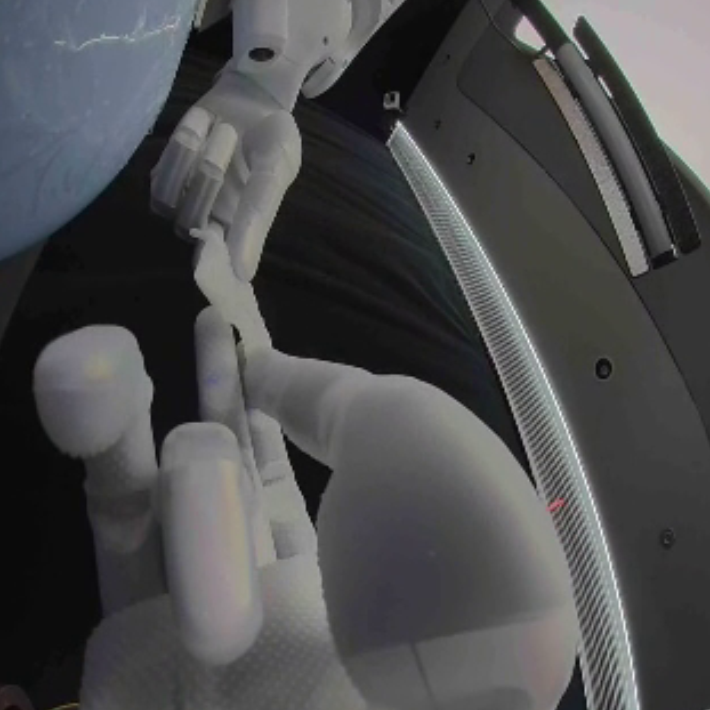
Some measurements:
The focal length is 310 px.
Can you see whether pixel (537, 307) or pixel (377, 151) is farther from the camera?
Pixel (377, 151) is more distant.
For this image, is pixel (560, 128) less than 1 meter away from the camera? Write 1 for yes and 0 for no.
0
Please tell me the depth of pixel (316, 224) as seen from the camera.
The depth is 1.27 meters.
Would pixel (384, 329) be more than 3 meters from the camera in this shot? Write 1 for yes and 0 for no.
0
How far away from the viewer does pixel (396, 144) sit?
Depth: 2.62 meters.
